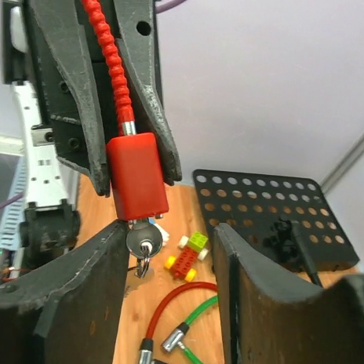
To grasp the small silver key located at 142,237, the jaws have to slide left.
